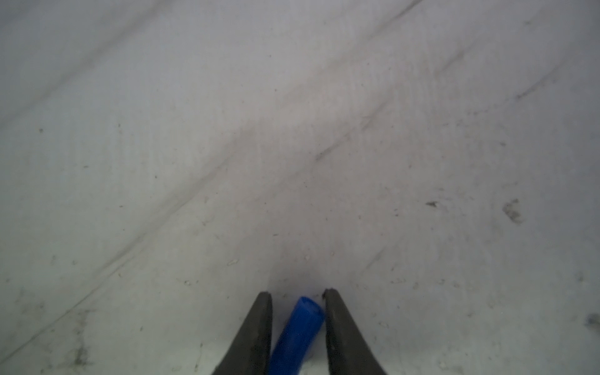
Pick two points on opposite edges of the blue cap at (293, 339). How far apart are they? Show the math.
Physical span: about 1.3 cm
Edges: (281, 333), (310, 347)
Span in pixels = sqrt((310 - 281)^2 + (347 - 333)^2) = 32 px
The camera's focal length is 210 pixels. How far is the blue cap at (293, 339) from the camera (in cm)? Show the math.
Distance = focal length * physical span / span in pixels = 210 * 1.3 / 32 = 8.5 cm
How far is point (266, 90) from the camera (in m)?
0.108
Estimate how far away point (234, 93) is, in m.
0.109
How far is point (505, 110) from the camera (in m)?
0.104
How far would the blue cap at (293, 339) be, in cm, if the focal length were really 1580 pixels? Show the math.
Distance = focal length * physical span / span in pixels = 1580 * 1.3 / 32 = 64.2 cm
